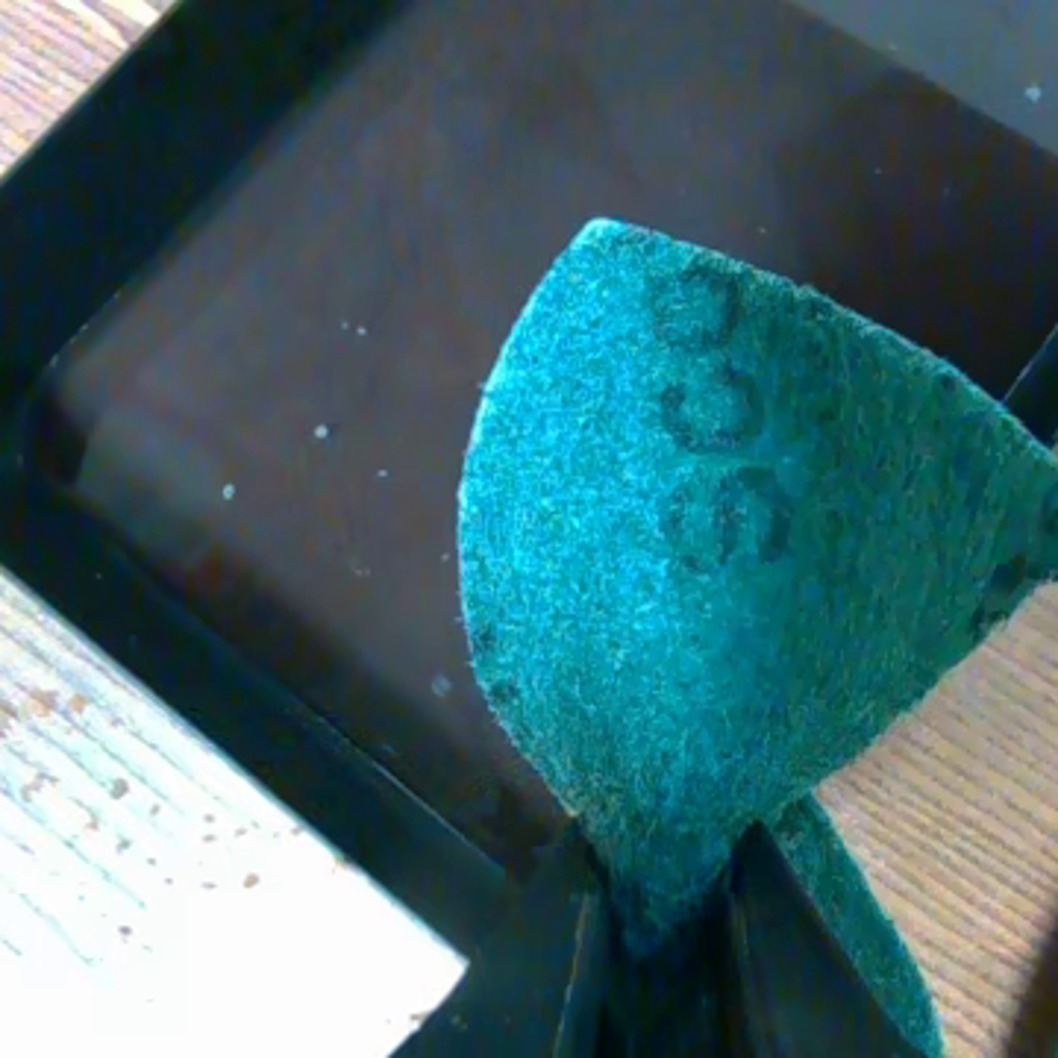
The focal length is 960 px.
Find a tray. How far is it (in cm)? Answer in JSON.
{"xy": [174, 354], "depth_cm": 21.3}
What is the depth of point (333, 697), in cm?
20.5
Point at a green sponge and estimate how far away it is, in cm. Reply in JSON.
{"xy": [768, 512], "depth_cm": 8.2}
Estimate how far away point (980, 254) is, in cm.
22.5
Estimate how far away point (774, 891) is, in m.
0.076
